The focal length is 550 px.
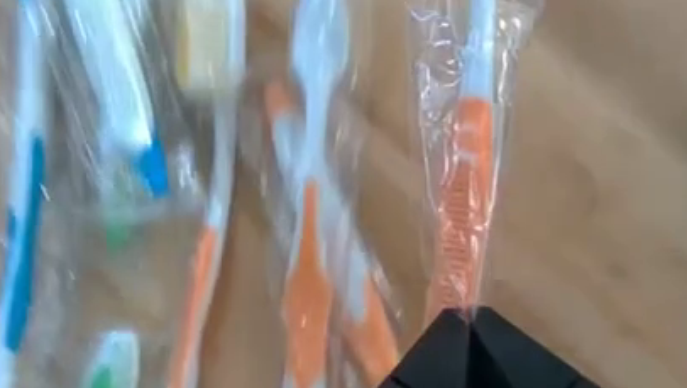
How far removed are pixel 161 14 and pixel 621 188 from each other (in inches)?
5.38

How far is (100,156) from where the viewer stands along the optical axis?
0.170 meters

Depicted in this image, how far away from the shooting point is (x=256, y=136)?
0.160 m

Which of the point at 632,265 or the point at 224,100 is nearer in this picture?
the point at 632,265

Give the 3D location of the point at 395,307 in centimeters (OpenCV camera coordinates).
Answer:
(1.5, 3.2, 15.2)

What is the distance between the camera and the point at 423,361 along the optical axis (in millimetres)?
77

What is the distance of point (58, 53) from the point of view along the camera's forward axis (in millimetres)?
173

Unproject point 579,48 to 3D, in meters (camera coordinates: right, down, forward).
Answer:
(0.062, -0.039, 0.140)

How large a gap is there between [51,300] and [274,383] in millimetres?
74

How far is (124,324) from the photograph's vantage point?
0.558 ft

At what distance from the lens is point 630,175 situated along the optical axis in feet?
0.450

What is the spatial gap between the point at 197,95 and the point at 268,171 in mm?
30

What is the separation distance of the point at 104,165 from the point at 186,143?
1.01 inches

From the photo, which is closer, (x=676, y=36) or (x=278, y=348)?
(x=676, y=36)

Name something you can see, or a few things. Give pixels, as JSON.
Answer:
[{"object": "orange toothbrush", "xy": [462, 182]}]

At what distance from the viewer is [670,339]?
135mm

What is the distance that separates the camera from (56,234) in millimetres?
177

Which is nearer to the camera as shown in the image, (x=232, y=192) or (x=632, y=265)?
(x=632, y=265)
